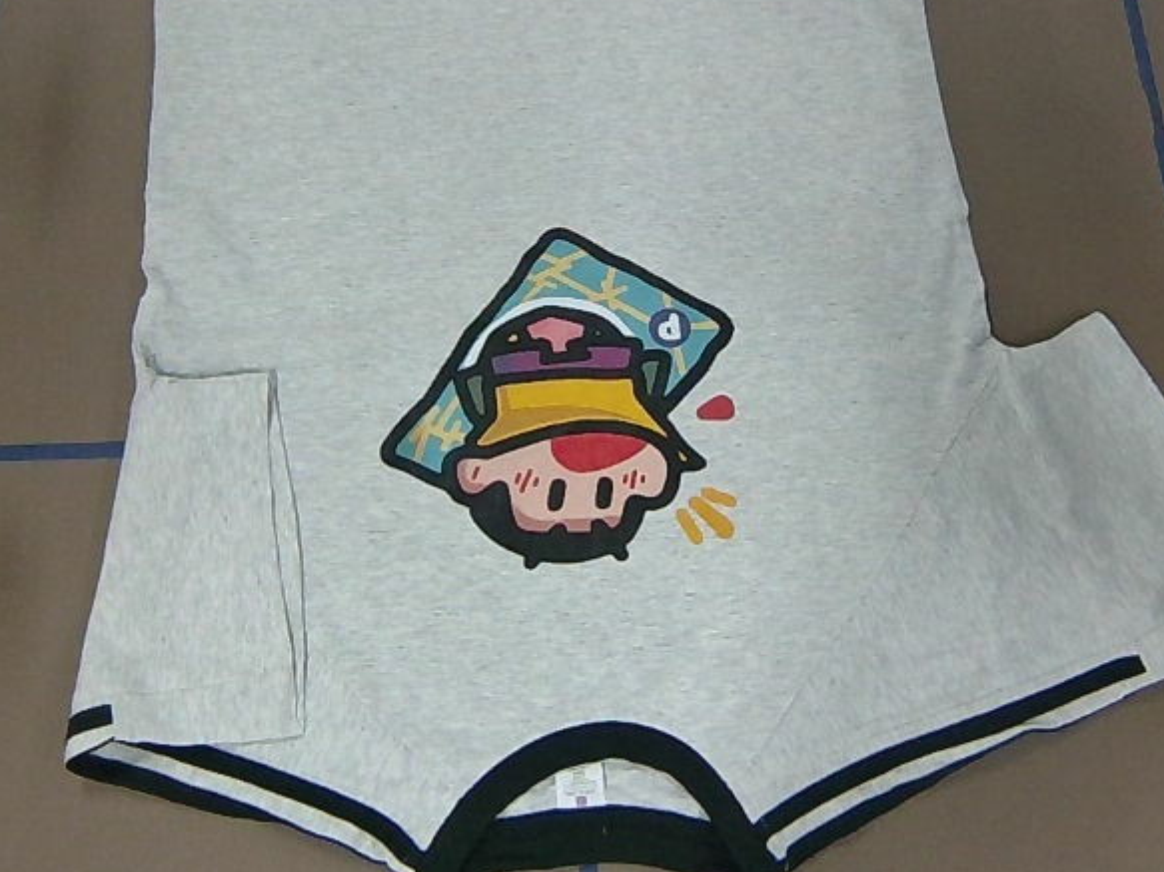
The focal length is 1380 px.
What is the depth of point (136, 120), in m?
0.91
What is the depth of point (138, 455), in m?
0.81
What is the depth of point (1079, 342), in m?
0.86
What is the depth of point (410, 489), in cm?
81.2
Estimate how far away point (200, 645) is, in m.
0.77
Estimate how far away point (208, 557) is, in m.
0.79
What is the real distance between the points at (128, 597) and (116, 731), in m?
0.07
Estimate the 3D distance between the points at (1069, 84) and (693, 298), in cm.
31.5
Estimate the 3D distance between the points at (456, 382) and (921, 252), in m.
0.31
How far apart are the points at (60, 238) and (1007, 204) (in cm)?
61.4
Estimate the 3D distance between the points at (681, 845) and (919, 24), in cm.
55.4
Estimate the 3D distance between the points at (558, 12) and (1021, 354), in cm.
38.9
